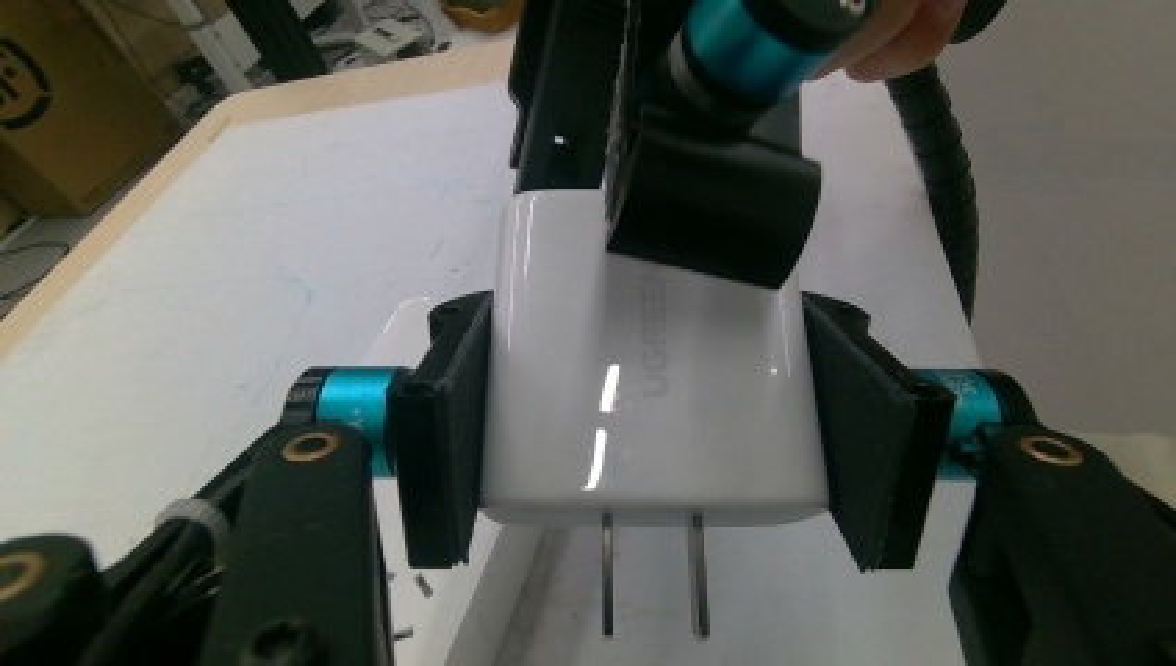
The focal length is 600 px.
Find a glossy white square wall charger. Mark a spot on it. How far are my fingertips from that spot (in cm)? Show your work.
Where the fingertips would meet: pixel (639, 373), depth ≈ 11.4 cm
Glossy white square wall charger: pixel (650, 420), depth ≈ 9.0 cm
Forward = object depth - fingertip depth = 9.0 - 11.4 = -2.4 cm
Right of the fingertips ≈ 0.0 cm
Down from the fingertips ≈ 0.5 cm
Straight-line distance = sqrt(forward^2 + right^2 + down^2) = sqrt((-2.4)^2 + 0.0^2 + 0.5^2) = 2.5 cm
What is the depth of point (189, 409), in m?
0.288
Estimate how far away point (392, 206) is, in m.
0.363
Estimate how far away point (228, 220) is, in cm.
40.0
